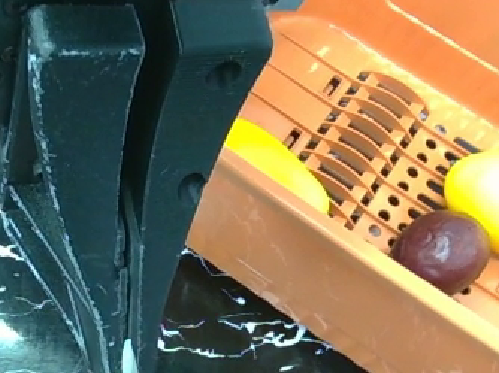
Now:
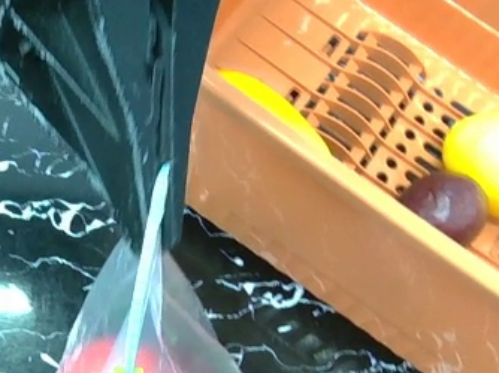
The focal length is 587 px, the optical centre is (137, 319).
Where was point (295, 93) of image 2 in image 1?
[296, 134]
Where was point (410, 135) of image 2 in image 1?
[412, 172]
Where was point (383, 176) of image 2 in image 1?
[385, 214]
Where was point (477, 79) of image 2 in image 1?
[481, 116]
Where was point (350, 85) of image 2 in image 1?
[351, 125]
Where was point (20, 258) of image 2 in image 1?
[25, 300]
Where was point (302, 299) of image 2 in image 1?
[304, 338]
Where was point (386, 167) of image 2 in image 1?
[388, 205]
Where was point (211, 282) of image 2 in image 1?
[213, 322]
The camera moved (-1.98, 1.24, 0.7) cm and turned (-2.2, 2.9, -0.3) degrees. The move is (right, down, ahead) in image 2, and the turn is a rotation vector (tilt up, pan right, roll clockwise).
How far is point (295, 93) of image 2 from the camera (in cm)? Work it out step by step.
In image 1: (296, 134)
Lens distortion: small
Corrected for the turn = (296, 134) rotated by (2.2, -2.9, 0.3) degrees = (267, 112)
Disparity in x = 267 − 295 = -28 px
Pixels from centre = 267 − 137 = 130 px
Depth = (focal length × move right − pixels from centre × move ahead) ÷ disparity = (587 × (-1.98) − 130 × 0.7) ÷ (-28) = (-1162.26 − 91) ÷ (-28) = -1253.26 ÷ (-28) = 44.8 cm
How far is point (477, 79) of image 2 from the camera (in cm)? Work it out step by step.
In image 1: (481, 116)
Lens distortion: too large to triangulate
Depth by eye ≈ 46.6 cm
